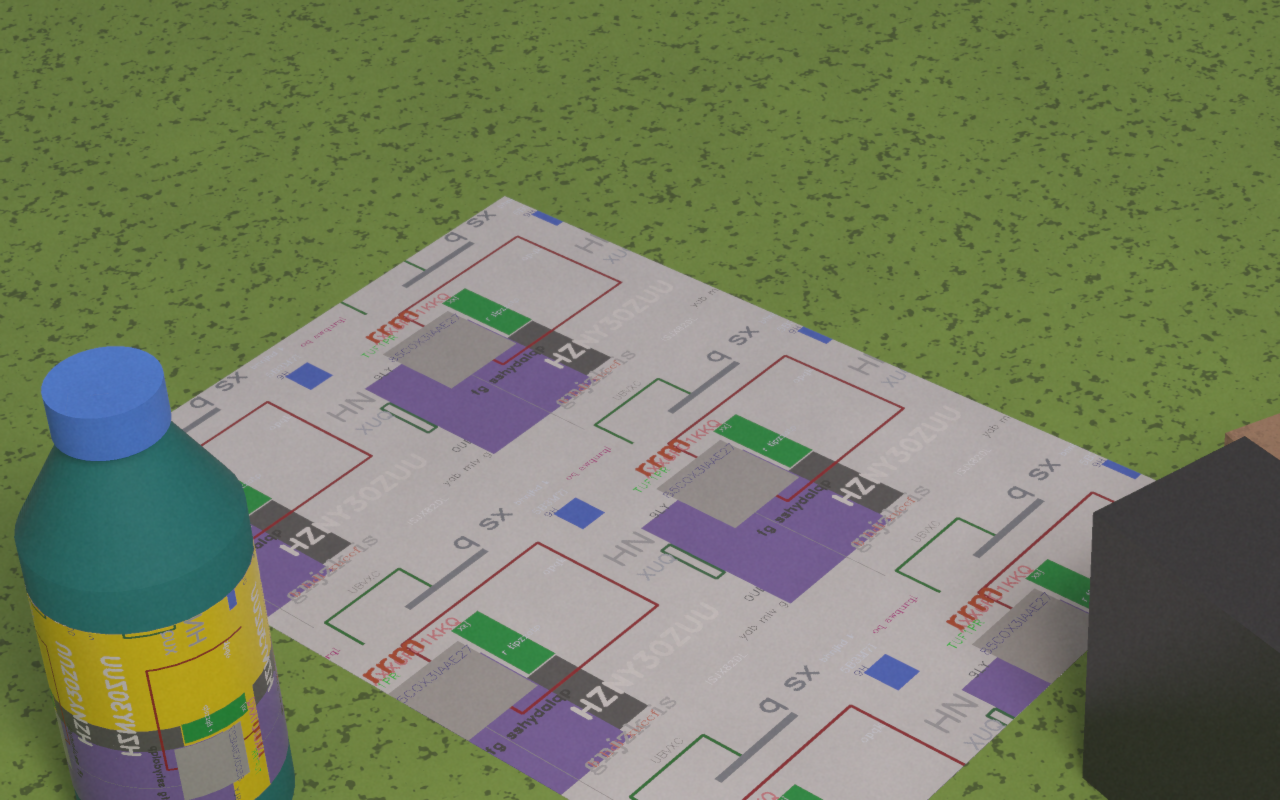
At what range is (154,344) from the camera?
3.237ft

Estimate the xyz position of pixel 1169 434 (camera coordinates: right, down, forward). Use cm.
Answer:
(16.3, 1.1, 91.5)

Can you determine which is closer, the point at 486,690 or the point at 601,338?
the point at 486,690

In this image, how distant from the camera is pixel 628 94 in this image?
1.098 m

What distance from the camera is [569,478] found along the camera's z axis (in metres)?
0.915

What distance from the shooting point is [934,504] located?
35.20 inches

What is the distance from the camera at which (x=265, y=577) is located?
0.885 m

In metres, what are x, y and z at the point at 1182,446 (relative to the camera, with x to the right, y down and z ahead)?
(0.166, 0.014, 0.910)

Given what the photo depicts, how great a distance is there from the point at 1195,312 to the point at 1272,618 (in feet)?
0.901

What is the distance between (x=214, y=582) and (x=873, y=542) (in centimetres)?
22.3

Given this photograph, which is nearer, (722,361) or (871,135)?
(722,361)

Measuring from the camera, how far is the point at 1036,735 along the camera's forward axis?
0.812 m

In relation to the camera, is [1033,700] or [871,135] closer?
[1033,700]

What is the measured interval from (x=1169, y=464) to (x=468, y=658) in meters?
0.223

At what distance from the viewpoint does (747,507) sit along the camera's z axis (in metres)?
0.898

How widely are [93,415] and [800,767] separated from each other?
21.9cm

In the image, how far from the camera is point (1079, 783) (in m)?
0.796
